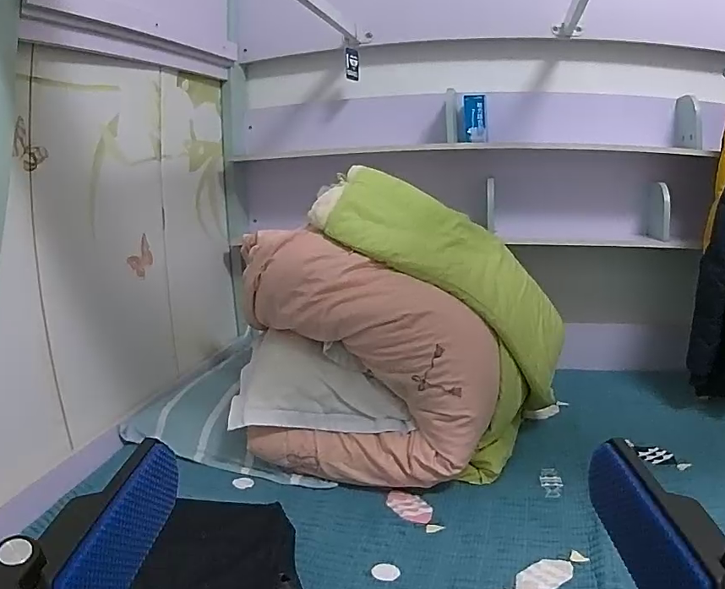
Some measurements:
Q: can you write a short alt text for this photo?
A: folded bedding piled on a bed beneath wall shelves, seen between two gripper fingers.
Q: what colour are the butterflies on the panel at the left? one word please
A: orange
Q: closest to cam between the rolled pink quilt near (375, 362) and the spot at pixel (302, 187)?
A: rolled pink quilt near (375, 362)
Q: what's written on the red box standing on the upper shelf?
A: the box on the upper shelf is blue, not red
